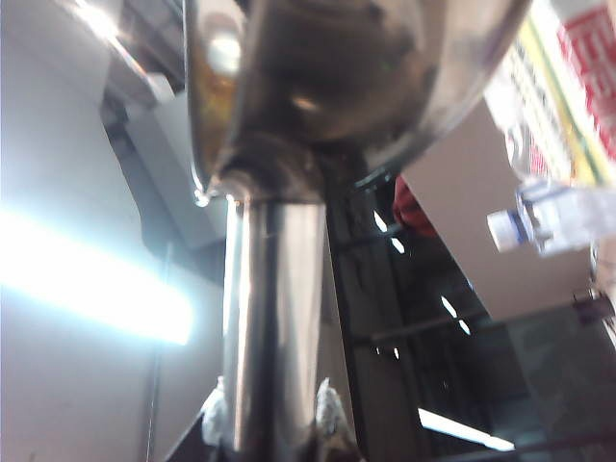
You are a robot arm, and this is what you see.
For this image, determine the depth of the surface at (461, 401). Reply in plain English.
About 4.14 m from the camera.
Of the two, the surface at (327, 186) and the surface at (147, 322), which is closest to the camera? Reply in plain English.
The surface at (327, 186) is closest.
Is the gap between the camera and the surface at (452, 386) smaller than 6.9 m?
Yep.
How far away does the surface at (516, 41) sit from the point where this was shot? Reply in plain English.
0.26 m or so.
